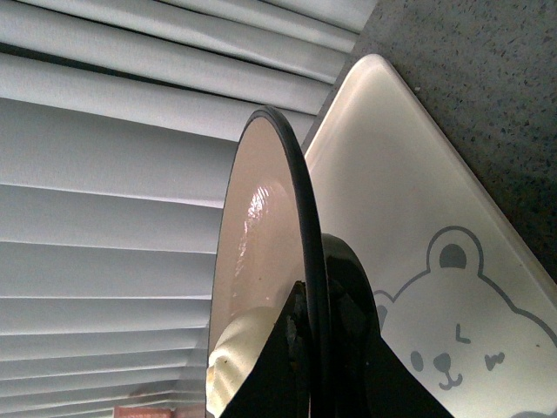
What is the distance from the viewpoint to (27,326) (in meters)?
0.637

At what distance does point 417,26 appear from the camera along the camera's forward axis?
0.222 metres

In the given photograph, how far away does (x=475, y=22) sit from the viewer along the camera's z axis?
0.179 meters

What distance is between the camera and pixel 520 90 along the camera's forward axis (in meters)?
0.153

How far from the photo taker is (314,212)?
0.086 m

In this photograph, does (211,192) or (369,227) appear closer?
(369,227)

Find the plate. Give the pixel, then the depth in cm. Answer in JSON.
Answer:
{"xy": [262, 226], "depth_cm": 20.1}

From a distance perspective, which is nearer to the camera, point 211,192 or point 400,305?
point 400,305

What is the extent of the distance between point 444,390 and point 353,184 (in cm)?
15.0

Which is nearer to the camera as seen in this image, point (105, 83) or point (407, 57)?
point (407, 57)

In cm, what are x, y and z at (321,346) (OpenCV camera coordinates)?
(0.9, 2.8, 7.3)

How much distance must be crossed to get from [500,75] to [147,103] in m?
0.270

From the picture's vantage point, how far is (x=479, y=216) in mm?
161

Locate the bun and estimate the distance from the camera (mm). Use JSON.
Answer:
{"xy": [231, 357], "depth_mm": 156}

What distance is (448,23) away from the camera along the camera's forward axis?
19.7cm

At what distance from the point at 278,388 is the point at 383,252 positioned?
17.7cm

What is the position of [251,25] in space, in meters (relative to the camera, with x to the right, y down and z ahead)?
(-0.022, -0.149, 0.274)

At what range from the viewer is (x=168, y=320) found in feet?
2.336

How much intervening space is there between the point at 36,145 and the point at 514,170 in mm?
402
